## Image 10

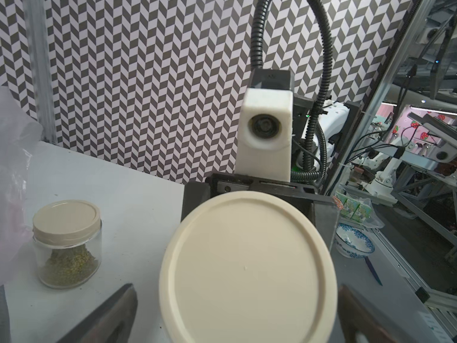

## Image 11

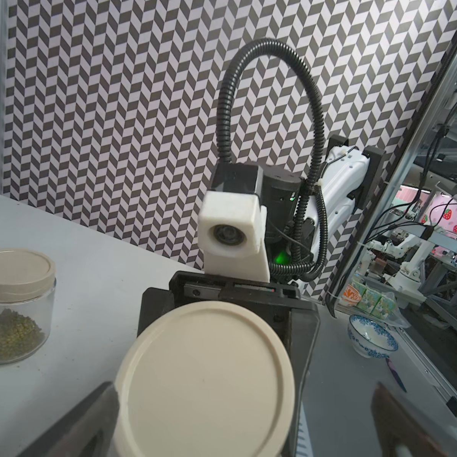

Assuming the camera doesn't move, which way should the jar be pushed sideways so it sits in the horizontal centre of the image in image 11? Right.
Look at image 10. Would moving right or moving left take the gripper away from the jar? Right.
